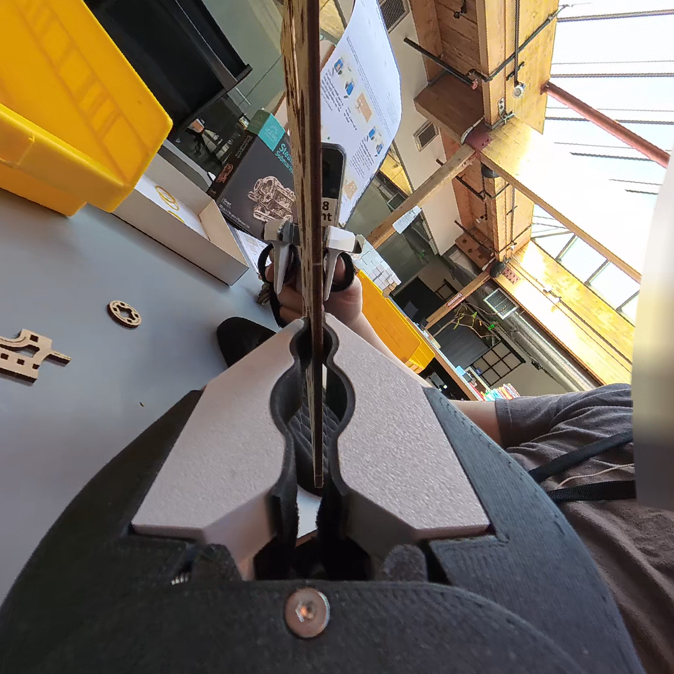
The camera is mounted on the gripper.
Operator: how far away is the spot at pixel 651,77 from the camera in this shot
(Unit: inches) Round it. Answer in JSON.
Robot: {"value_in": 187}
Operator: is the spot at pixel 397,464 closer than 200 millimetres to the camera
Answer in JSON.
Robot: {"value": true}
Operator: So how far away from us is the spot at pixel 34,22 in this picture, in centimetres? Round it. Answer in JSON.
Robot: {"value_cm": 32}
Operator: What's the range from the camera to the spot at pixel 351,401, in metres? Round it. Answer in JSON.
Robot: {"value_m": 0.09}
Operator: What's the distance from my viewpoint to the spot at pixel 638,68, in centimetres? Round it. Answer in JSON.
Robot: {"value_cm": 469}
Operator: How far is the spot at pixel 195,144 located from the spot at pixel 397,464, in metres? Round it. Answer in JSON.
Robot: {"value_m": 4.77}
